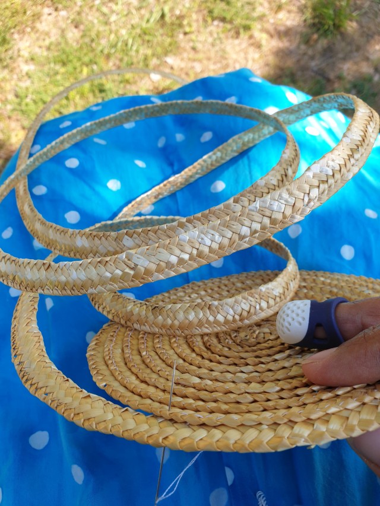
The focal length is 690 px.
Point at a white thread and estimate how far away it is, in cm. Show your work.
Location: (177, 480)
Endpoints: (156, 503), (202, 450)
Span in pixels = sqrt((202 - 156)^2 + (503 - 450)^2) = 70 px
Real span: about 3.2 cm
Depth = focal length * real span / span in pixels = 690 * 3.2 / 70 = 31.5 cm
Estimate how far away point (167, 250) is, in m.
0.278
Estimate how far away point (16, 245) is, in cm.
41.8
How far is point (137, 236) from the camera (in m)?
0.329
